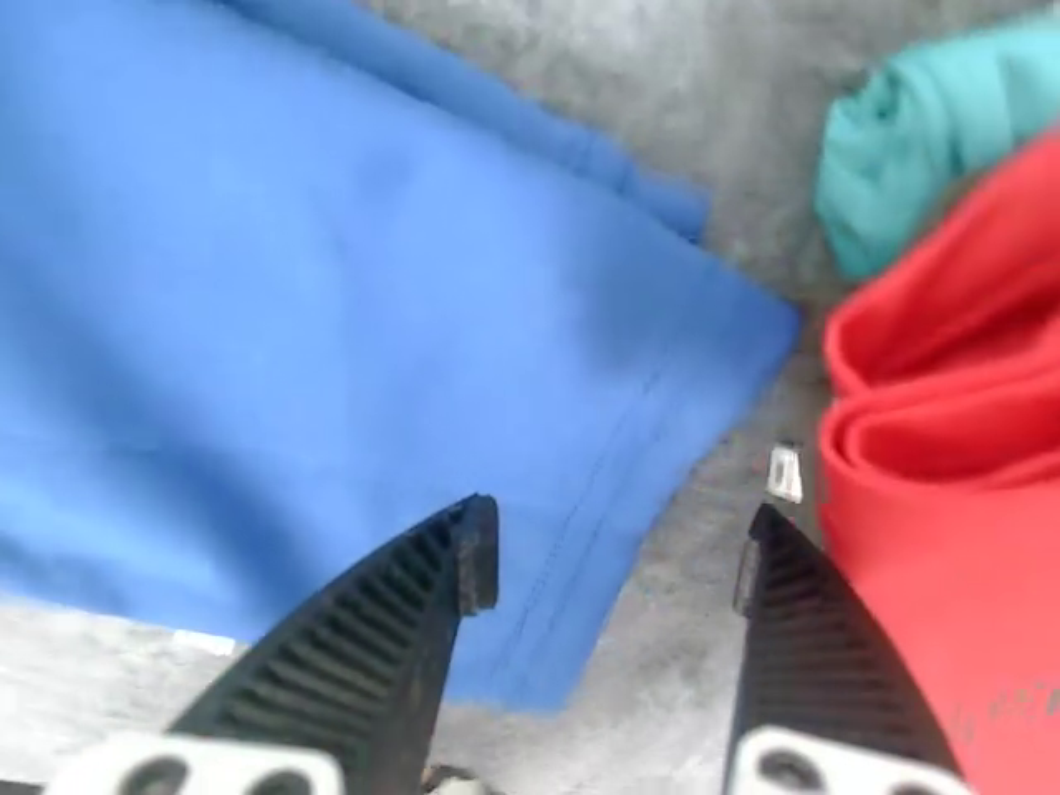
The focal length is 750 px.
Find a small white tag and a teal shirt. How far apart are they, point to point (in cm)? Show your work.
Small white tag: at (787, 474), depth ≈ 18.9 cm
Teal shirt: at (928, 134), depth ≈ 12.6 cm
Gap in the image plane ≈ 6.4 cm
Depth gap = 18.9 - 12.6 = 6.3 cm
Straight-line distance = √(gap in the image plane² + depth gap²) = √(6.4² + 6.3²) = 9.0 cm
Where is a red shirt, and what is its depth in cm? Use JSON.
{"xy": [944, 499], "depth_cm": 8.9}
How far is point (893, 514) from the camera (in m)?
0.095
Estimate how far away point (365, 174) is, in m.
0.157
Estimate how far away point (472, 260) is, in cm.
16.6
